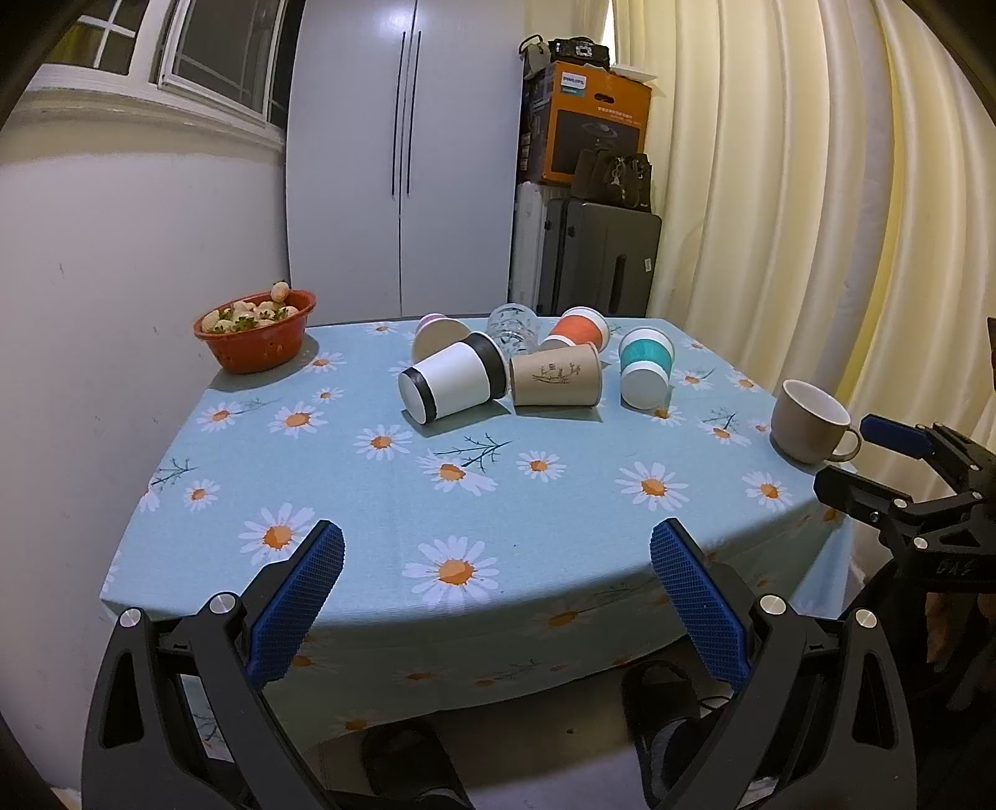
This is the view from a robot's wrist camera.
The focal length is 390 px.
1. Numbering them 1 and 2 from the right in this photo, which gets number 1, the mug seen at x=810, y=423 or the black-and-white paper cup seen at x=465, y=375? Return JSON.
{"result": "the mug"}
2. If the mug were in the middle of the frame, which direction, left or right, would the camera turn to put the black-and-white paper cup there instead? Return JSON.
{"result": "left"}
